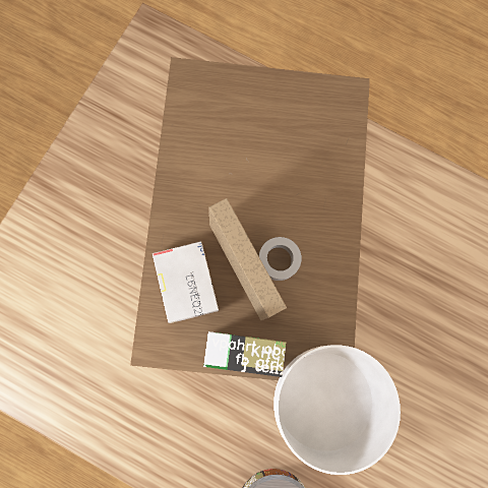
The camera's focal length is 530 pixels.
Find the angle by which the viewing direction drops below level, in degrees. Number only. 79
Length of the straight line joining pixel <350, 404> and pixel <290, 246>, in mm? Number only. 199
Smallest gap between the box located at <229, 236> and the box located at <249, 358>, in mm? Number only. 23
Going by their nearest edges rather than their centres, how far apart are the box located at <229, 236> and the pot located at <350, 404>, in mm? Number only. 52
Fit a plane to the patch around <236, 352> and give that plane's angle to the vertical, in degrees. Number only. 90
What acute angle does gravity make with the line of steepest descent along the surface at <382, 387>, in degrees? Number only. 6
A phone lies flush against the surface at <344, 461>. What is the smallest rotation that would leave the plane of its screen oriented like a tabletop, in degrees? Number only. 84
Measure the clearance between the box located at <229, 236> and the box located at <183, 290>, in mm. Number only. 20
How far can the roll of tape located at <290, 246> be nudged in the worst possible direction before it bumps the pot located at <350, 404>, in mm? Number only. 88
